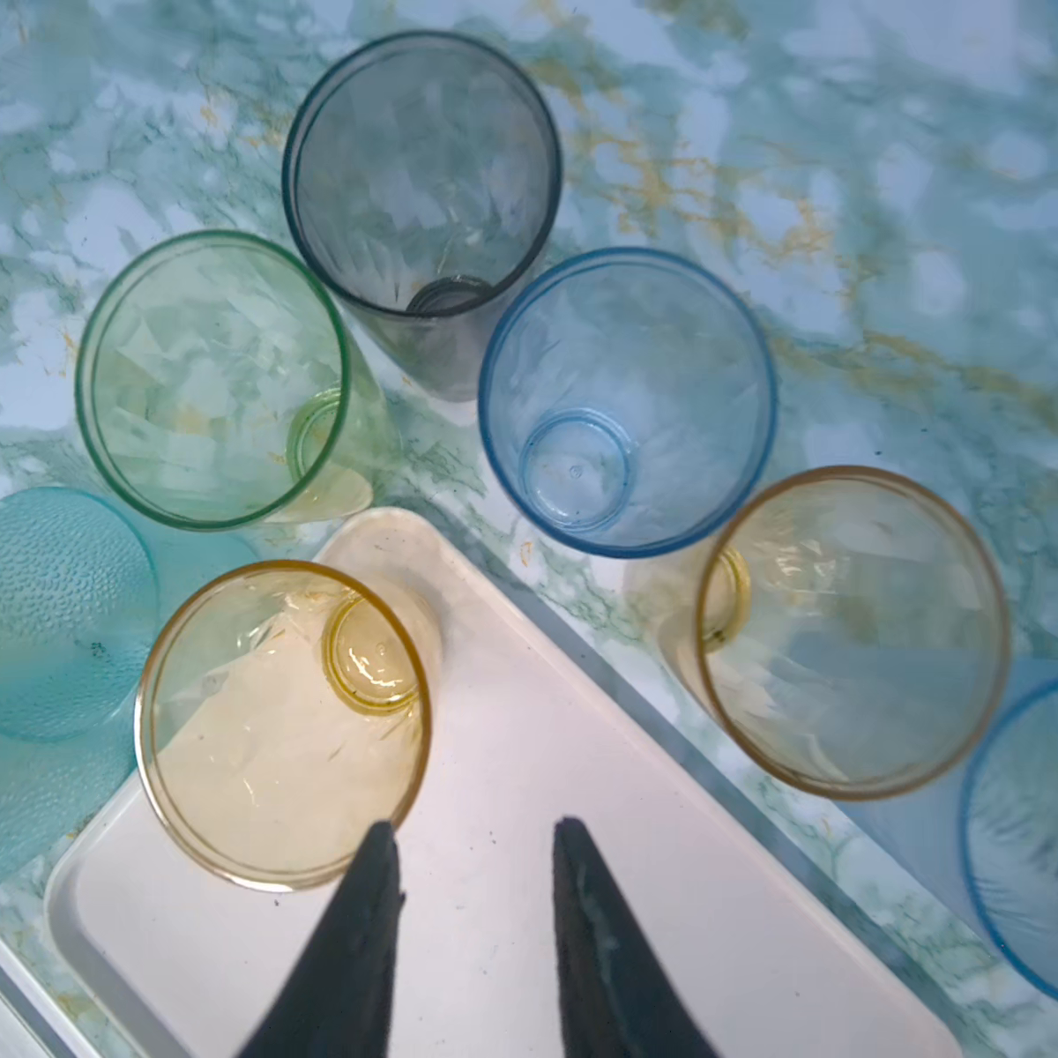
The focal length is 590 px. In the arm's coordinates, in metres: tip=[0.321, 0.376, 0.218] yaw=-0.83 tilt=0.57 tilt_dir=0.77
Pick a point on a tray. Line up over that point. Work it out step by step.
Tray: at (182, 949)
Where the gripper would land: (467, 671)
Gap right in the picture ≈ -0.146 m
Gap up in the picture ≈ -0.132 m
Picture right, in the arm's axes = (cos(yaw), sin(yaw)) = (cos(-0.83), sin(-0.83)) = (0.675, -0.738)
Picture up, in the arm's axes = (-sin(yaw), cos(yaw)) = (0.738, 0.675)
Move = gap right × picture right + gap up × picture up = -0.146 × (0.675, -0.738) + (-0.132) × (0.738, 0.675) = (-0.196, 0.019) m
Target = tip + move = (0.321, 0.376) + (-0.196, 0.019) = (0.125, 0.395) m
Distance to move = √((-0.196)² + 0.019²) = 0.197 m
Lined up before the move (within 0.02 m)? 0.197 ≥ 0.02, so no
